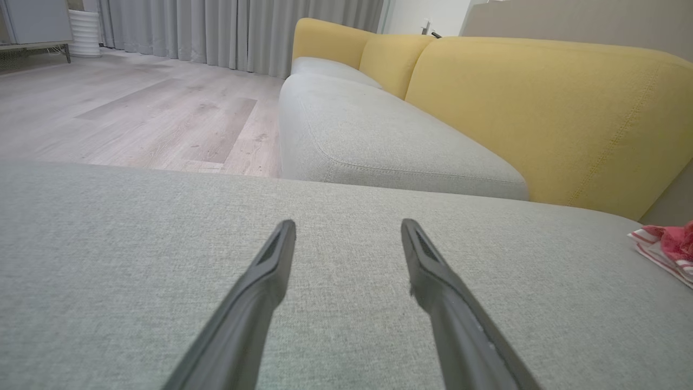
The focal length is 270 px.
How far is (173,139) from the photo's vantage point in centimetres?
115.9

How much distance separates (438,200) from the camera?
0.338 metres

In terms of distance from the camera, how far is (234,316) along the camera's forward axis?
2.60 inches

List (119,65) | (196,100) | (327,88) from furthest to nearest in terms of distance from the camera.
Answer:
1. (119,65)
2. (196,100)
3. (327,88)

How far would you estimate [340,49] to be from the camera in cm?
238.8

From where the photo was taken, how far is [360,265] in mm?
190

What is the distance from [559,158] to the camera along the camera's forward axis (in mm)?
623

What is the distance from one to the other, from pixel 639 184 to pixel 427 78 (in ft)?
3.100

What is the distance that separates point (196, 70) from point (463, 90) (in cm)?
262.0

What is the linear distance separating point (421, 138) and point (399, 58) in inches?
48.18

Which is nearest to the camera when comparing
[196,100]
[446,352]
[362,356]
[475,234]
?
[446,352]

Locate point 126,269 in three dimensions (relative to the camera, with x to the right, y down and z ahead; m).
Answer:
(-0.129, 0.037, 0.151)

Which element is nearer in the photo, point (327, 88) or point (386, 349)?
point (386, 349)

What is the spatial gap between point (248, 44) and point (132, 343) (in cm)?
352.9

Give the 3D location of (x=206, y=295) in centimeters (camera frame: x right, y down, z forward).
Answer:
(-7.8, 5.0, 14.6)

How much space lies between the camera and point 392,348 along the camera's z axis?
14.0 centimetres

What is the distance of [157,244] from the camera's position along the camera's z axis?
173mm

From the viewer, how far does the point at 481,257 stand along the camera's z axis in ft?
0.748

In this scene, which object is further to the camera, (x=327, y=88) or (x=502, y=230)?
(x=327, y=88)

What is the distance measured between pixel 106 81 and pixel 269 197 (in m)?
2.241

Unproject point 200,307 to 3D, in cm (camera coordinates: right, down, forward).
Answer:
(-7.8, 5.4, 13.9)

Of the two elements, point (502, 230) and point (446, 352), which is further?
point (502, 230)

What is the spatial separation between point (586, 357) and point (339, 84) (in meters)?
1.144
